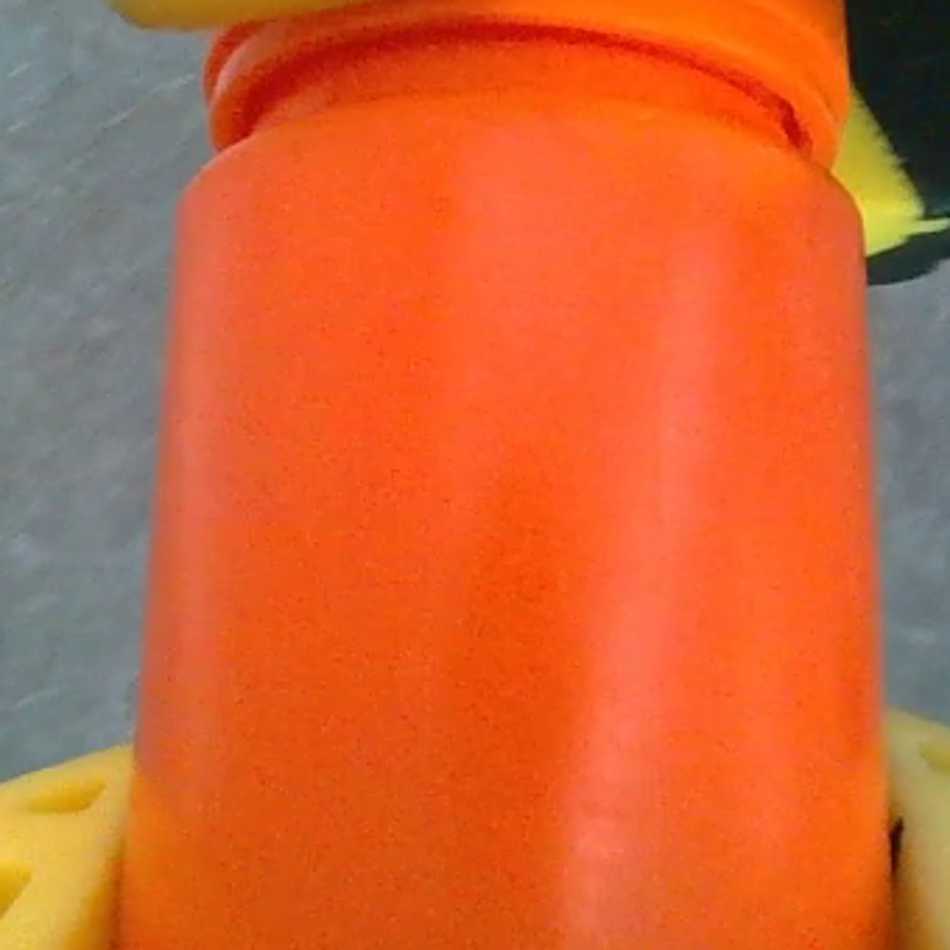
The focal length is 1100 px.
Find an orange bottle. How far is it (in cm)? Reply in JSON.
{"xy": [515, 711], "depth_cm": 5.9}
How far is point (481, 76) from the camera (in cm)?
6.6
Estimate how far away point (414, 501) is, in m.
0.061
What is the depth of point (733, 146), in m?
0.066
